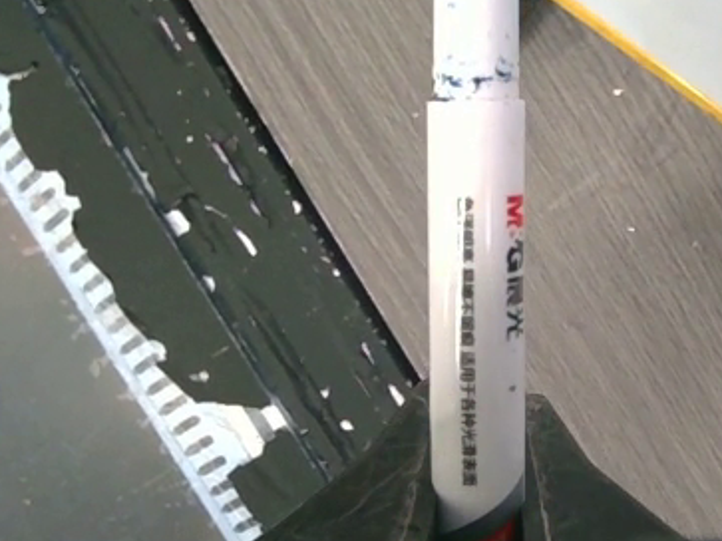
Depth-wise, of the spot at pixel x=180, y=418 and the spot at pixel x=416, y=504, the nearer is the spot at pixel x=416, y=504.
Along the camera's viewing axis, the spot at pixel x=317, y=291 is 369 millimetres out.
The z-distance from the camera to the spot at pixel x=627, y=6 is 258 millimetres.
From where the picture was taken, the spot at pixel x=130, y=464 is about 430 millimetres away.
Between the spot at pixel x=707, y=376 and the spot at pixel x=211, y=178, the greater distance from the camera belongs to the spot at pixel x=211, y=178.
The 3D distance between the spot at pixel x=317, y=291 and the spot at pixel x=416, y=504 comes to 277 millimetres.
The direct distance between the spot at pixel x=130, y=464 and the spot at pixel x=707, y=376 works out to 273 millimetres.
